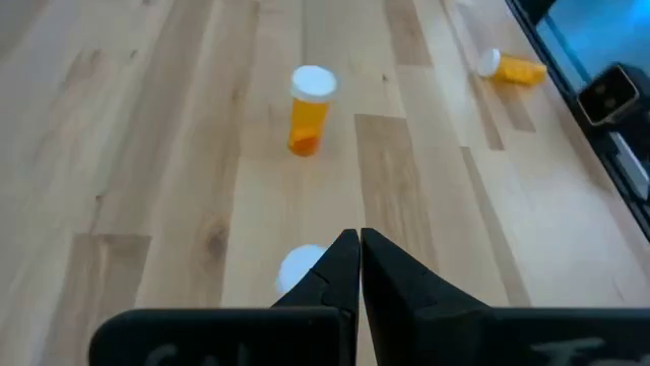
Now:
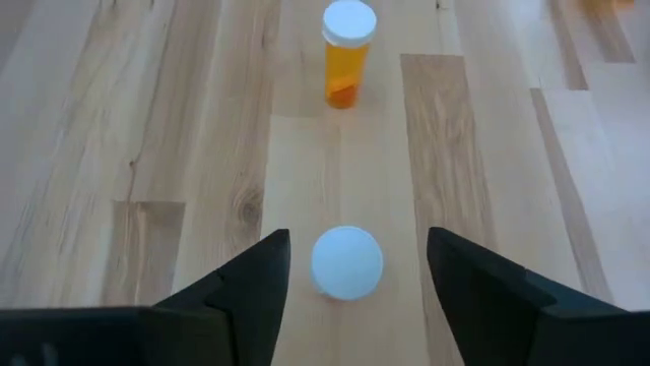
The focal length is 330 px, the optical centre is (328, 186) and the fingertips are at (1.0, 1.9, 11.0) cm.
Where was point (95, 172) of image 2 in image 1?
[58, 204]
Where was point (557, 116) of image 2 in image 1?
[483, 169]
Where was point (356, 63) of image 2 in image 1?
[319, 117]
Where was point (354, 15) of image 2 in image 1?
[318, 76]
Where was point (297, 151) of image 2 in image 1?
[262, 191]
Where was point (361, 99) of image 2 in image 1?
[320, 148]
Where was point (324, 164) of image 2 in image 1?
[287, 202]
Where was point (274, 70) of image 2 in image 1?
[243, 119]
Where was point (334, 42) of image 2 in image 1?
[300, 97]
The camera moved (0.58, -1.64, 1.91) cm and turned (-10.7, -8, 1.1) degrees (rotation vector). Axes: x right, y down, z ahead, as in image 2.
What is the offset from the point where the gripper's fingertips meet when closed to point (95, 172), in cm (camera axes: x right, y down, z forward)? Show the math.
Same point in image 1: (58, 204)
Lens distortion: small
Without the rotation = (58, 204) rotated by (10.7, 8, -1.1) degrees = (126, 148)
Parallax in x = 126 - 95 = 31 px
Pixels from centre = 126 - 328 = -202 px
Depth = (focal length × move right - pixels from centre × move ahead) / parallax = (330 × 0.58 - (-202) × 1.91) / 31 = (191.4 - (-385.82)) / 31 = 577.22 / 31 = 18.6 cm
Right of the camera ≈ -13.3 cm
Down from the camera ≈ -0.8 cm
From the fingertips = (right, down, depth) - fingertips = (-13.3, -0.8, 18.6) - (1.0, 1.9, 11.0) = (-14.3, -2.7, 7.6) cm
Between the fingers? no
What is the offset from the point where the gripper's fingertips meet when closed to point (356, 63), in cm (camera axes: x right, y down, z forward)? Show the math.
Same point in image 1: (319, 117)
Lens distortion: small
Without the rotation = (319, 117) rotated by (10.7, 8, -1.1) degrees = (364, 48)
Parallax in y = 48 - 63 = -15 px
Pixels from centre = 48 - 186 = -138 px
Depth = (focal length × move down - pixels from centre × move ahead) / parallax = (330 × (-1.64) - (-138) × 1.91) / (-15) = (-541.2 - (-263.58)) / (-15) = -277.62 / (-15) = 18.5 cm
Right of the camera = (x - centre x) × depth / focal length = (356 - 328) × 18.5 / 330 = 1.6 cm
Down from the camera = (y - centre y) × depth / focal length = (63 - 186) × 18.5 / 330 = -6.9 cm
From the fingertips = (right, down, depth) - fingertips = (1.6, -6.9, 18.5) - (1.0, 1.9, 11.0) = (0.6, -8.8, 7.5) cm
Between the fingers? no
